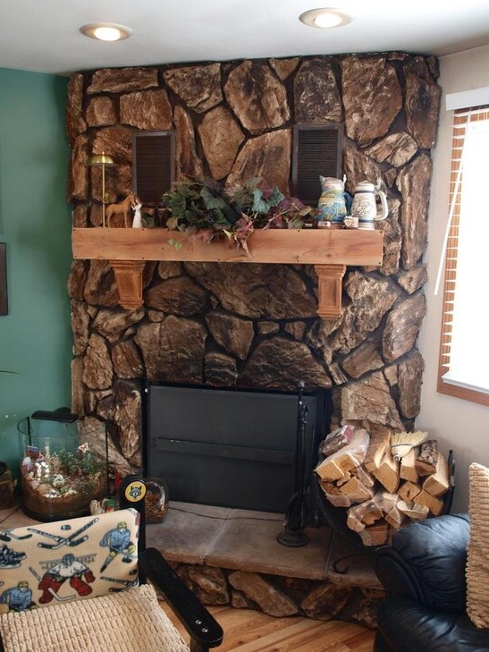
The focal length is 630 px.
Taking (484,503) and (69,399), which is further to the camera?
(69,399)

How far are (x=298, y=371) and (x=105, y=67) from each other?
1.70 m

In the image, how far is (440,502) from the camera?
2.55m

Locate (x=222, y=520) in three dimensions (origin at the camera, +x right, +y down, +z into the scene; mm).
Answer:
(-109, 947, 3046)

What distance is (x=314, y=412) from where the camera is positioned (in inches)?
120

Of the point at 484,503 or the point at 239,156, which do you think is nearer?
the point at 484,503

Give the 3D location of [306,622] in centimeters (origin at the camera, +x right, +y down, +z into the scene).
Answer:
(27, 129, 271)

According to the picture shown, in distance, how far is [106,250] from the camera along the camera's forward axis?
9.59 ft

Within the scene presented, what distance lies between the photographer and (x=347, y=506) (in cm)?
259

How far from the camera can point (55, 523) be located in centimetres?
197

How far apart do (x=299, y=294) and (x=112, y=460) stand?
1.30 m

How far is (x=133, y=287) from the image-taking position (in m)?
3.02

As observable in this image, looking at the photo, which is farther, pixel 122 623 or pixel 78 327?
pixel 78 327

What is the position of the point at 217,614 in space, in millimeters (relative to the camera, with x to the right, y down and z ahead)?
(-118, 1272, 2750)

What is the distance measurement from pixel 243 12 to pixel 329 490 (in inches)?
72.7

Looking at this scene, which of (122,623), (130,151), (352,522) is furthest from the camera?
(130,151)

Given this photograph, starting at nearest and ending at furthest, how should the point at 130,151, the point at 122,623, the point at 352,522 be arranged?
the point at 122,623 → the point at 352,522 → the point at 130,151

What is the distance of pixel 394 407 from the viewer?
2.94 m

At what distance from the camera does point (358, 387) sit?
9.67ft

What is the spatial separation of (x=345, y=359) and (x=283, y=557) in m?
0.94

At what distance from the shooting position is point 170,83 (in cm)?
296

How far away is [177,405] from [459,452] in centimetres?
137

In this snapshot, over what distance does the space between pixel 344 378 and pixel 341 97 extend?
1.26 metres
